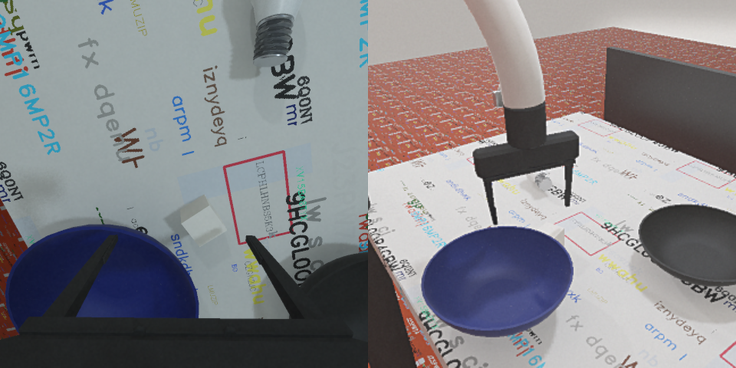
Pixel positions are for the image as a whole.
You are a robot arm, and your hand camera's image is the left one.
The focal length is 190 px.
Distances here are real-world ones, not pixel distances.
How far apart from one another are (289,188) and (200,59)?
0.158 metres

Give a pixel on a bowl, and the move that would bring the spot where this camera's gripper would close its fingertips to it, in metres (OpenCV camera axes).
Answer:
[117, 283], offset (-0.079, 0.080, 0.077)

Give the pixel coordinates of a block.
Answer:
[201, 221]

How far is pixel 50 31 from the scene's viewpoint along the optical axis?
0.157 meters

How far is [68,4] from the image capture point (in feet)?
0.502

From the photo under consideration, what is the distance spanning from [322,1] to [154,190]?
221mm

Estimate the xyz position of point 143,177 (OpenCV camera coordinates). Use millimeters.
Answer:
(-43, -6, 196)

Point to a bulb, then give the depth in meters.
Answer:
(273,30), 0.139 meters

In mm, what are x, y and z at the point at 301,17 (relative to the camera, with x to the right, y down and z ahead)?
(99, -142, 165)

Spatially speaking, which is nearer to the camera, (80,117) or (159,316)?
(80,117)

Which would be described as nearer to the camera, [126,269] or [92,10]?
[92,10]

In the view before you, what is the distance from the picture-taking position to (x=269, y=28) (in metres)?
0.140

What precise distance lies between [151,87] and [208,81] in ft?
0.175

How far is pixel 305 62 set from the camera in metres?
0.175

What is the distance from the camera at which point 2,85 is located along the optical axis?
0.166m

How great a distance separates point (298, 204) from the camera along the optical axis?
214 millimetres

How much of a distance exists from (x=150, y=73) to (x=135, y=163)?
0.279ft

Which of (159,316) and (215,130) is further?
(159,316)

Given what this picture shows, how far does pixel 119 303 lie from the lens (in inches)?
9.18

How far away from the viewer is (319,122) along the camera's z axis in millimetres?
190
